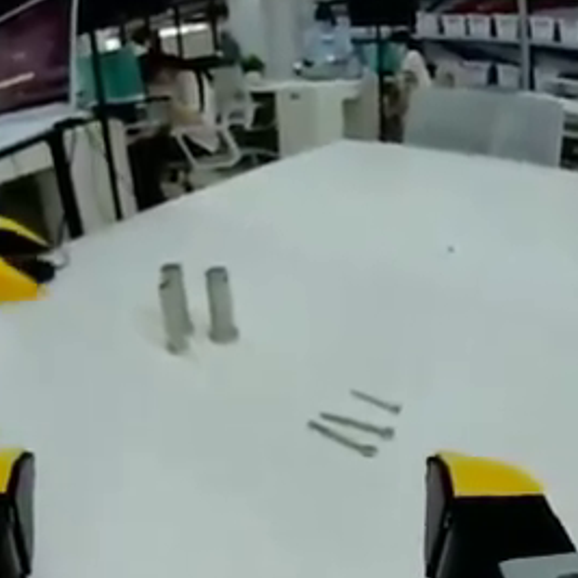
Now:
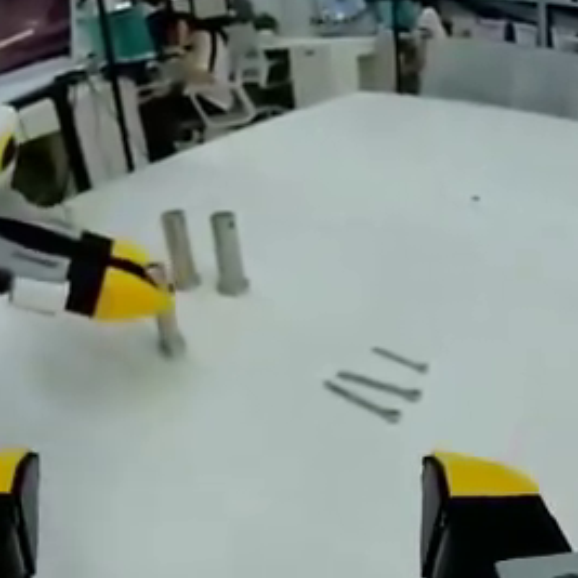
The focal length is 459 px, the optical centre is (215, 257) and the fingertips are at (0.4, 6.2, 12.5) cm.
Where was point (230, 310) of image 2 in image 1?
[220, 357]
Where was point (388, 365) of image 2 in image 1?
[365, 407]
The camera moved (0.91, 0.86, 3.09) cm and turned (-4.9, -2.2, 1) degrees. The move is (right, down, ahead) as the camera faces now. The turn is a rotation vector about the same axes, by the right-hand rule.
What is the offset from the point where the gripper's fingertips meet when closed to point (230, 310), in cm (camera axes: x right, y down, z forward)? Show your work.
Match in image 1: (220, 357)
Lens distortion: small
With the camera's turn undone = (220, 357) rotated by (4.9, 2.2, -1) degrees = (239, 316)
Shift in x = 239 - 230 = 9 px, too small to triangulate
Depth ~ 34.5 cm
Right of the camera = (x - centre x) * depth / focal length = (230 - 215) * 34.5 / 459 = 1.1 cm
Down from the camera = (y - centre y) * depth / focal length = (310 - 257) * 34.5 / 459 = 4.0 cm
From the fingertips = (right, down, depth) - fingertips = (1.1, 4.0, 34.5) - (0.4, 6.2, 12.5) = (0.7, -2.2, 22.0) cm
Between the fingers? no
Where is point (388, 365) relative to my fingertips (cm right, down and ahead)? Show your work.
Match in image 1: (365, 407)
Lens distortion: too large to triangulate
Depth ~ 26.6 cm
Right of the camera ~ 10.7 cm
Down from the camera ~ 6.7 cm
From the fingertips = (right, down, depth) - fingertips = (10.7, 6.7, 26.6) - (0.4, 6.2, 12.5) = (10.3, 0.5, 14.1) cm
Between the fingers? no
